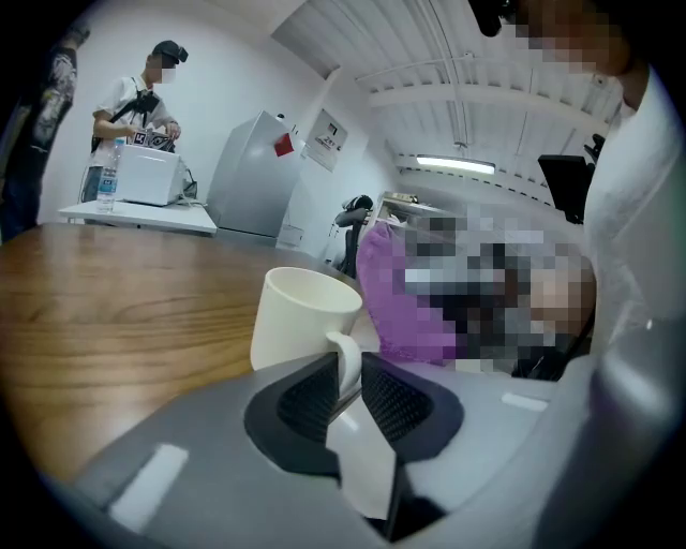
**Question:** The point at <273, 263> — depth?
**Answer:** 462 mm

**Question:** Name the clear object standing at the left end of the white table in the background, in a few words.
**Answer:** A plastic water bottle

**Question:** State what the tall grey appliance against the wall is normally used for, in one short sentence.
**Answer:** It is normally used to keep food and drinks cold.

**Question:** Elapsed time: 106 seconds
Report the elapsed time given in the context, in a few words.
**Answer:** 106 seconds

**Question:** Which object lies further away from the lens, the point at <261, 209> or the point at <239, 360>?
**Answer:** The point at <261, 209>

**Question:** Tell which is farther away: the point at <218, 339> or the mug near <300, 316>.
**Answer:** The point at <218, 339>

**Question:** Which is farther from the spot the photo was taken from, the point at <411, 327> or the point at <309, 206>?
**Answer:** The point at <309, 206>

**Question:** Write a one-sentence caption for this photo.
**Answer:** A gripper holds a white mug by its handle at a wooden table while people stand in the room behind.

